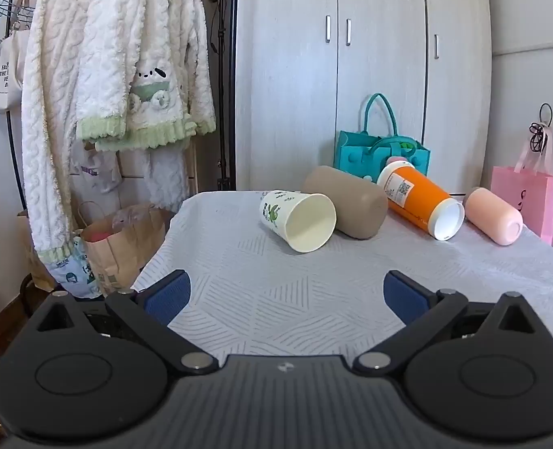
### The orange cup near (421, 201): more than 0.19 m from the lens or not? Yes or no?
yes

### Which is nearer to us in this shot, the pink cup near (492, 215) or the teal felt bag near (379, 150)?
the pink cup

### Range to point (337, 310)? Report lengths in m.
0.258 m

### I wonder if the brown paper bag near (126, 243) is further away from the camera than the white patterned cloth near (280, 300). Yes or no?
yes

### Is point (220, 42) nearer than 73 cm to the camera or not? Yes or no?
no

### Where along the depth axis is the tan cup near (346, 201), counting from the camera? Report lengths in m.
0.364 m

